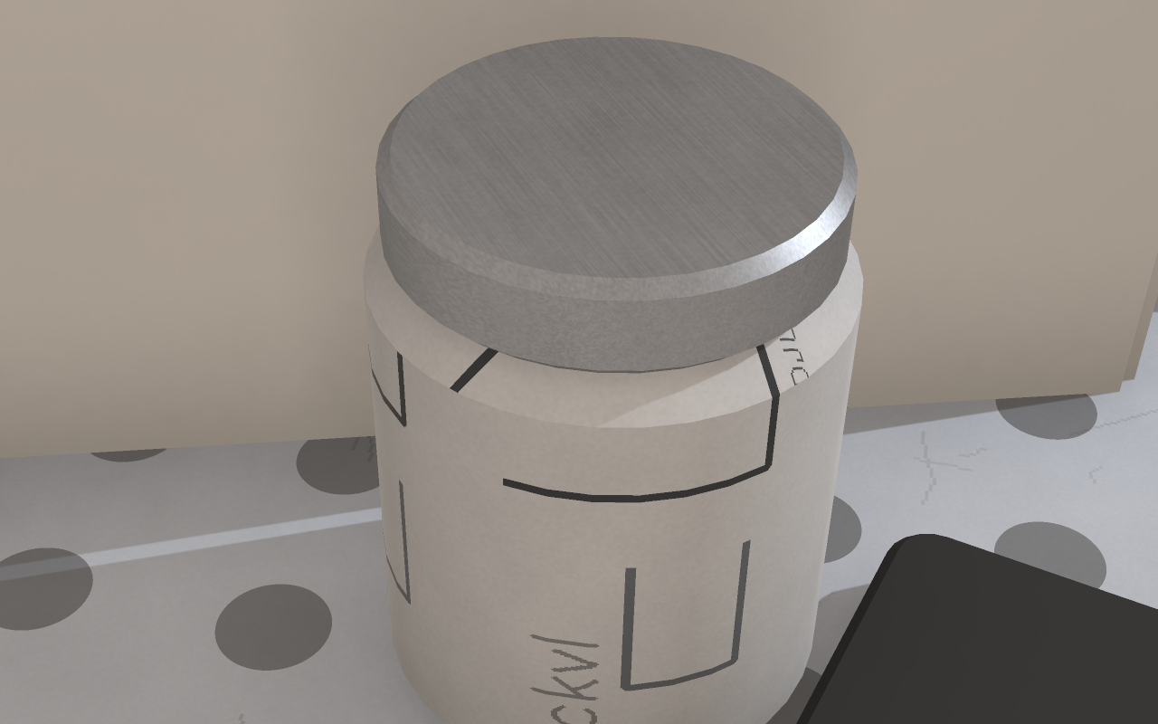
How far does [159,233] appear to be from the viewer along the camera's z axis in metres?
0.300

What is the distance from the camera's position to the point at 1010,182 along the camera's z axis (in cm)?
31.3

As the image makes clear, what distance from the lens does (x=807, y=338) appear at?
0.755 ft

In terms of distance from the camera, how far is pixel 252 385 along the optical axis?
1.061ft

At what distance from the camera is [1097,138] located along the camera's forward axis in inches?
12.16

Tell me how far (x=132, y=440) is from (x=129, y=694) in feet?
0.200

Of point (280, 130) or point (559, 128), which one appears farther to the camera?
point (280, 130)

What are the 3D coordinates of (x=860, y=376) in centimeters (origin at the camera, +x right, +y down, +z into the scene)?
(5.5, 0.3, 33.8)

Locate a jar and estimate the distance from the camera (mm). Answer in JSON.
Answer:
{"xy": [609, 382], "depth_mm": 221}

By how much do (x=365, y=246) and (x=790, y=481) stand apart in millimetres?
102

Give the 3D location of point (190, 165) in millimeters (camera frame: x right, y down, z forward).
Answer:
(-66, -33, 292)

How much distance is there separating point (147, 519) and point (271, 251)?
5.5 centimetres

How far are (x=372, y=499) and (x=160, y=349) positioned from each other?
0.047m

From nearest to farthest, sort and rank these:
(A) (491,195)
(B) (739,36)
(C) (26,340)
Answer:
(A) (491,195), (B) (739,36), (C) (26,340)

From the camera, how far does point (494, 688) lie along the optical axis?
25.8 centimetres

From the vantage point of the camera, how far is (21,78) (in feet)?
0.916

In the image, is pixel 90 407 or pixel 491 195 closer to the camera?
pixel 491 195

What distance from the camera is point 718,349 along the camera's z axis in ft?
0.718
